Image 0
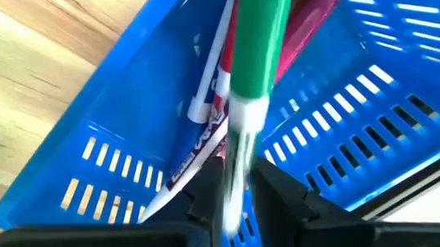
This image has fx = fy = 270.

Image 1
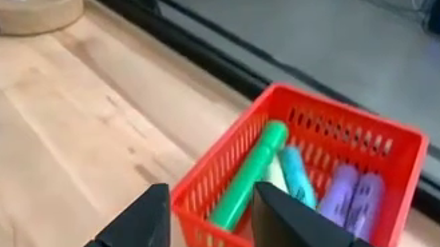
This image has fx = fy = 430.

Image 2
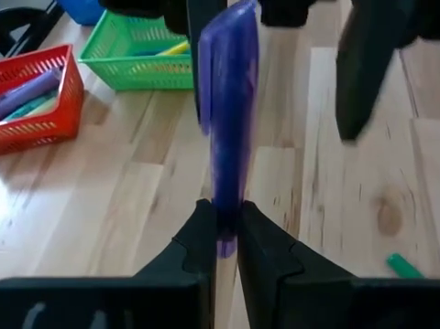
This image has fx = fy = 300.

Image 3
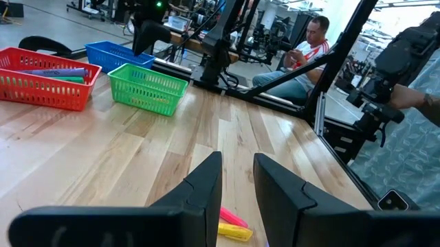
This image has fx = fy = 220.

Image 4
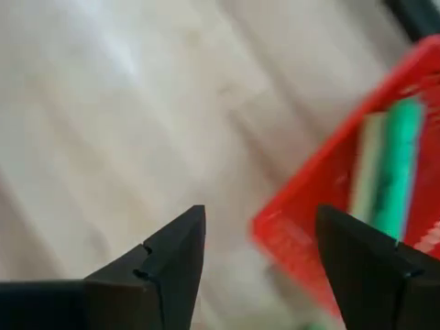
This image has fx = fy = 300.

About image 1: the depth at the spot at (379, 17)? 2.761 metres
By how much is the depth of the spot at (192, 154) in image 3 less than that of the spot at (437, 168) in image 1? 1.272 metres
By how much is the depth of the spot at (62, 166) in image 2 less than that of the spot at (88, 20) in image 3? 3.362 metres
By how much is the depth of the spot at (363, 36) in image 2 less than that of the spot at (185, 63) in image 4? 0.140 metres
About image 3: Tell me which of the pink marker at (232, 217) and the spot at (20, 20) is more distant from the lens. the spot at (20, 20)
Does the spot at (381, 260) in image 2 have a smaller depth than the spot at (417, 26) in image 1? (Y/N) Y
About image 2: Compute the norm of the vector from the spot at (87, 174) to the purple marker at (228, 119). 0.264 metres
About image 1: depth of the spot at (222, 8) 2.707 metres
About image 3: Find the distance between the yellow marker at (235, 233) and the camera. 0.268 metres
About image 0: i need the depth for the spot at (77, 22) 0.106 metres
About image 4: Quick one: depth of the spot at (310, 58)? 0.212 metres
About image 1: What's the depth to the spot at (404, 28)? 2.658 metres
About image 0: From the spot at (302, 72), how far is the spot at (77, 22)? 0.102 metres
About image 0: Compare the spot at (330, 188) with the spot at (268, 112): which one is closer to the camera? the spot at (330, 188)
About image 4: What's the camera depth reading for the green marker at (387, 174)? 0.181 metres
